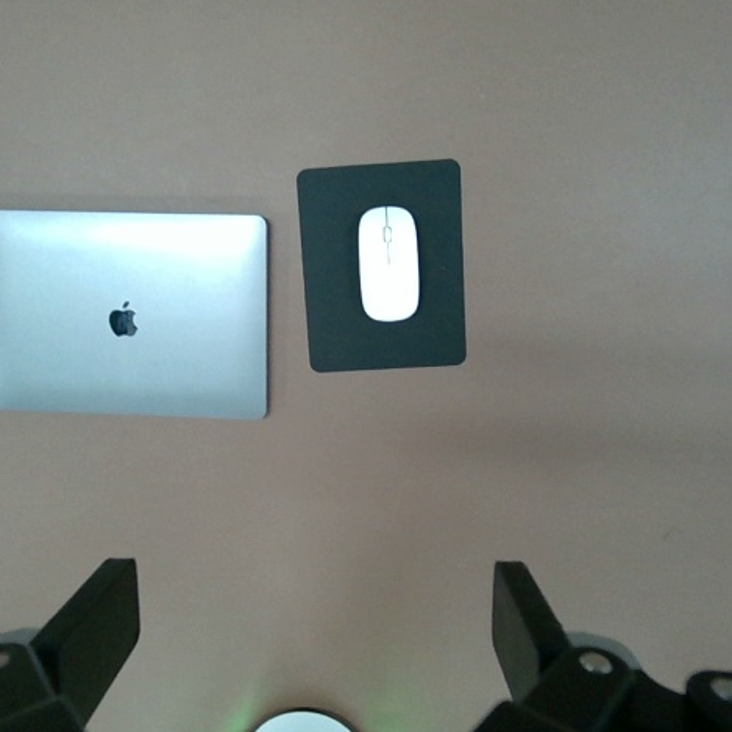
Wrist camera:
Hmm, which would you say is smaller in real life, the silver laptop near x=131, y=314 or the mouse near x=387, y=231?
the mouse

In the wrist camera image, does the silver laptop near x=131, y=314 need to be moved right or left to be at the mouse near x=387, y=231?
right

